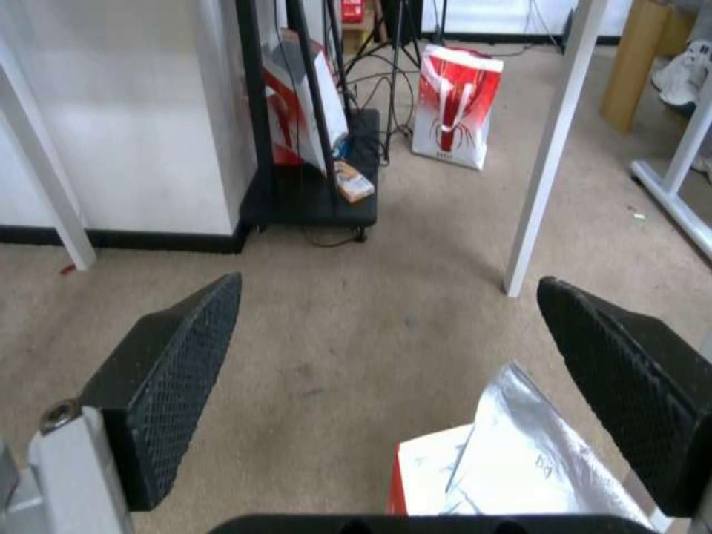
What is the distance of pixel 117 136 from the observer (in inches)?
36.07

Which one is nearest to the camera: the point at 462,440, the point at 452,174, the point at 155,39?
the point at 462,440

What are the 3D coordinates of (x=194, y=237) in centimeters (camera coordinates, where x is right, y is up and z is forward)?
(-48.0, 7.2, 105.5)

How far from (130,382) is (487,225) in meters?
1.219

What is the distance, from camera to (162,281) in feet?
3.290

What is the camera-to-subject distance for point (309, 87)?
96.1cm

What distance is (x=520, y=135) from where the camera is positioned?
1619 millimetres

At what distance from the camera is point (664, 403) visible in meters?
0.073

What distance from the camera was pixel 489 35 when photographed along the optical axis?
2626 mm

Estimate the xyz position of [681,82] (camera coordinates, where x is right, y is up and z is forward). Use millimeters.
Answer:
(1092, 476, 1198)

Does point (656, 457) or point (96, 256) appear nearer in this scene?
point (656, 457)

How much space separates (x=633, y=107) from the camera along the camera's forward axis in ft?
5.218

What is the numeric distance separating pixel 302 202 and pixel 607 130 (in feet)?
4.819

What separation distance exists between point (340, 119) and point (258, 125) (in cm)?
28.4

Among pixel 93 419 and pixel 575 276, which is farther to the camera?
pixel 575 276

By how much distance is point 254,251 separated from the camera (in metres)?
1.088

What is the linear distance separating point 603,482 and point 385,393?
0.450 meters
